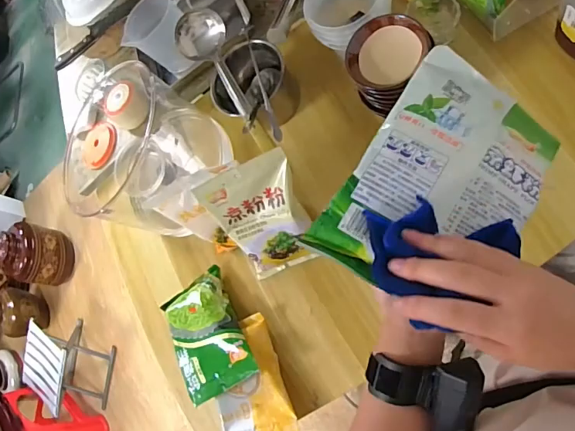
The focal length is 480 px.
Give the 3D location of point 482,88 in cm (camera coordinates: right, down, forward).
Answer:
(16.6, -11.1, 37.6)

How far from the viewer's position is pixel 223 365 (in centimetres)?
74.4

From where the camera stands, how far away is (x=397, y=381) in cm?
34.3

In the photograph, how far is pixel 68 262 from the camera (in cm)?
210.0

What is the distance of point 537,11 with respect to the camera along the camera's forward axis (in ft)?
2.110

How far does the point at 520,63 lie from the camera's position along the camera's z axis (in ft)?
2.219

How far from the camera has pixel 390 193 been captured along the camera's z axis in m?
0.338

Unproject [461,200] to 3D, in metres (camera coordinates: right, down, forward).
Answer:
(0.128, -0.011, 0.335)

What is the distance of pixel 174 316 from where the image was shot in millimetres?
807

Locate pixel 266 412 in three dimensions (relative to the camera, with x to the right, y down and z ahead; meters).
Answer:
(-0.050, 0.307, 0.713)

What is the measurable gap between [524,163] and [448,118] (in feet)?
0.238

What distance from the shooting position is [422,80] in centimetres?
37.5

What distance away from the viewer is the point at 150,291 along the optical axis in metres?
0.889
